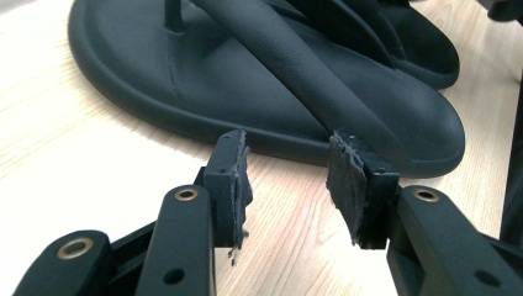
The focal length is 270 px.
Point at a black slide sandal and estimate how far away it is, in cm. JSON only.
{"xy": [184, 78], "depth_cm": 15.7}
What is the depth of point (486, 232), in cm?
20.9
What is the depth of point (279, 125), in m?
0.158
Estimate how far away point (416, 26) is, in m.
0.253
